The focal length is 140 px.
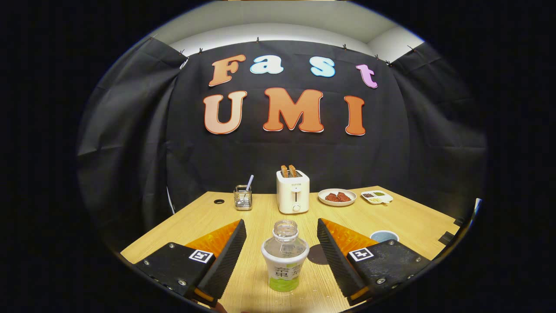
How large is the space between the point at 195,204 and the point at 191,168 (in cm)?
34.7

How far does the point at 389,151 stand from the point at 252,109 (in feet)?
3.374

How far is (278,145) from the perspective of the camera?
782 millimetres

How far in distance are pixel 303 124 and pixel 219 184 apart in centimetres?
64.5

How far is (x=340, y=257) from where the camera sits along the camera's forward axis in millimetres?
67

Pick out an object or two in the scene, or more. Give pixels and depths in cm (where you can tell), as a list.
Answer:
- pale blue cup [384, 236]: 22.4 cm
- white toaster [292, 191]: 50.5 cm
- wire holder [243, 197]
- dark round coaster [317, 254]: 27.6 cm
- clear plastic bottle [285, 256]
- small divided dish [376, 197]: 59.6 cm

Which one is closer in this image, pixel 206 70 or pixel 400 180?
pixel 206 70

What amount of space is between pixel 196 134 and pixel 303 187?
724 millimetres

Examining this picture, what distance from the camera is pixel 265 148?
0.781 meters

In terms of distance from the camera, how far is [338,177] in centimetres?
83.1

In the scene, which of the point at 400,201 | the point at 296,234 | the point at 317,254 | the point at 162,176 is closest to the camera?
the point at 296,234

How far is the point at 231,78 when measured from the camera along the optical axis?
2.404 feet

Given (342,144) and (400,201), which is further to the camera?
(342,144)

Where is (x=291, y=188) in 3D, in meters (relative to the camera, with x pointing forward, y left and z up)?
(0.507, -0.036, -0.107)

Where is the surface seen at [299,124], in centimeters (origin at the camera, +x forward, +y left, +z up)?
(77.7, -10.2, 24.1)

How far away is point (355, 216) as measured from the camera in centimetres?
45.8

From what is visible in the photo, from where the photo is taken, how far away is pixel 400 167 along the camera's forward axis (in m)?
0.862

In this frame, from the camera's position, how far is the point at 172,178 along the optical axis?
2.441 ft
